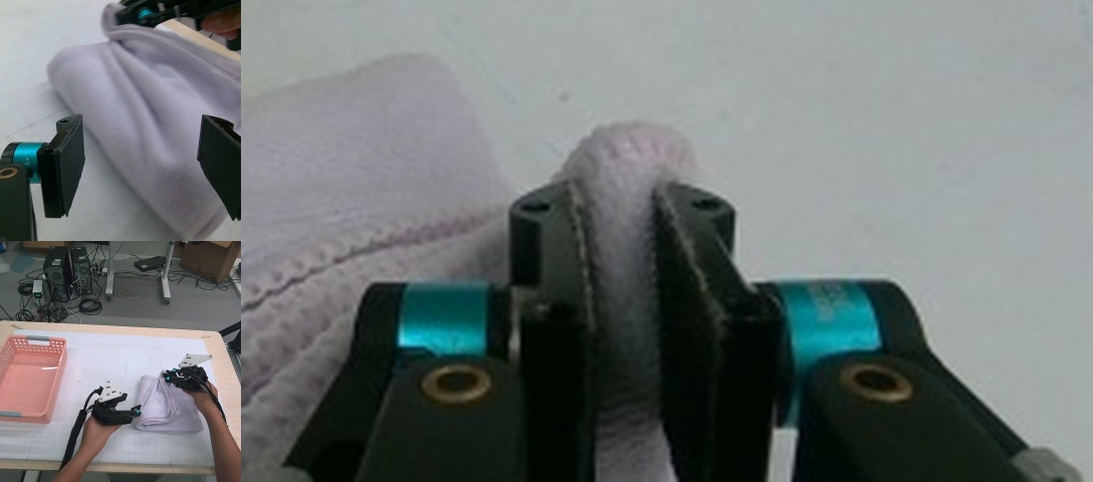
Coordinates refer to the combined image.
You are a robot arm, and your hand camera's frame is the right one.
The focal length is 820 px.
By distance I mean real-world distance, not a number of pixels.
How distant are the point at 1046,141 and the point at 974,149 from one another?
0.021 m

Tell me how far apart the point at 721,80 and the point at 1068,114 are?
0.095 meters

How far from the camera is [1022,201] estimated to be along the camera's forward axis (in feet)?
0.715

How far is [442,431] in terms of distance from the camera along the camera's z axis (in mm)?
62

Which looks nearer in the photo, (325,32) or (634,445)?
(634,445)

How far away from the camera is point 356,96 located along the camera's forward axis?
0.600 feet

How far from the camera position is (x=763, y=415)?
8.0 centimetres

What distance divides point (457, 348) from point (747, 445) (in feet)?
0.096

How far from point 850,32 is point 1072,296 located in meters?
0.089

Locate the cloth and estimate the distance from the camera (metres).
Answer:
[634, 242], 0.106 metres

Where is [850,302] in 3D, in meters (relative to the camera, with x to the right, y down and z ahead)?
(0.018, 0.006, 0.085)

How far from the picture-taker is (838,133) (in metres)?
0.217

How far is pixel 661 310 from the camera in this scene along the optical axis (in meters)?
0.101

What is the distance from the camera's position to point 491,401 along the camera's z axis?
0.217 feet

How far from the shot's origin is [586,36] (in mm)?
218

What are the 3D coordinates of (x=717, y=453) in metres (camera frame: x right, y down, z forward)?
(0.004, 0.020, 0.080)

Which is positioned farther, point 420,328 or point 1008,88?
point 1008,88

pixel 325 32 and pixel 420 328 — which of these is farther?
pixel 325 32
